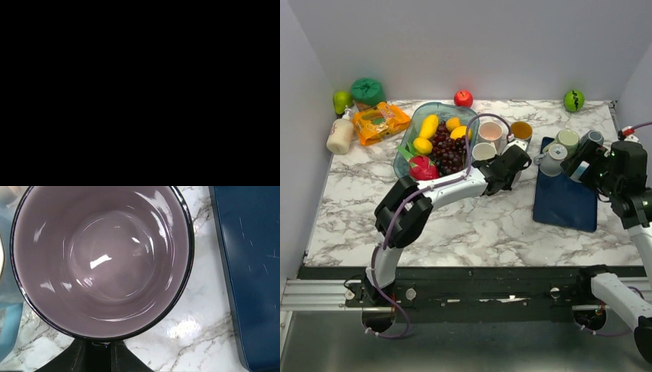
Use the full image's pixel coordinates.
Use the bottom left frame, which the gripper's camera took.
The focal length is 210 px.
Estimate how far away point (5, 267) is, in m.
0.11
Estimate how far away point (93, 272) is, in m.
0.14
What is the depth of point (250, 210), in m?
0.20
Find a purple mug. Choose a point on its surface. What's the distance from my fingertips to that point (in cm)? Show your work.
Where the fingertips would meet: at (101, 336), depth ≈ 14.9 cm
Purple mug: at (101, 259), depth ≈ 14.2 cm
Forward = object depth - fingertip depth = 14.2 - 14.9 = -0.7 cm
Right of the fingertips ≈ 0.0 cm
Down from the fingertips ≈ -5.3 cm
Total distance = √(forward² + right² + down²) = √((-0.7)² + 0.0² + (-5.3)²) = 5.3 cm
